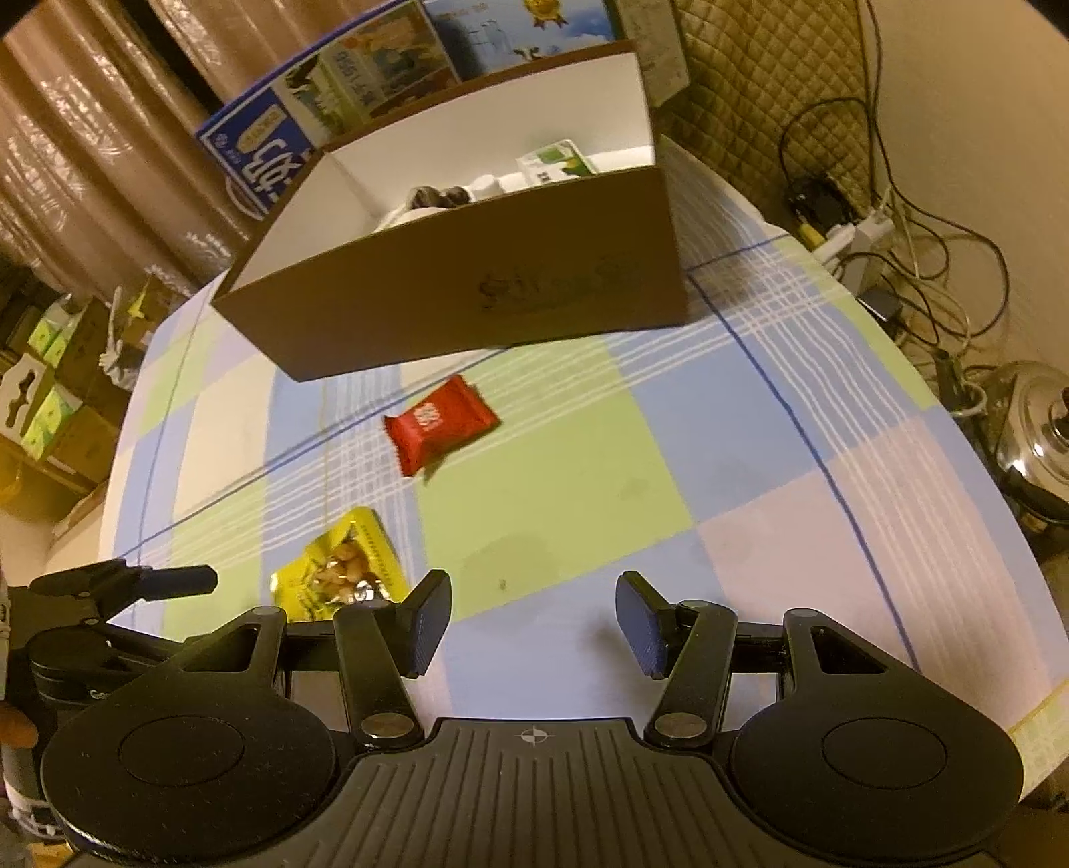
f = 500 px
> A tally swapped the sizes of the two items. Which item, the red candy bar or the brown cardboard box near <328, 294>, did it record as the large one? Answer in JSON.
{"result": "the red candy bar"}
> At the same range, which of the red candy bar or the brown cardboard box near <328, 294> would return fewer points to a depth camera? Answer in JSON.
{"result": "the red candy bar"}
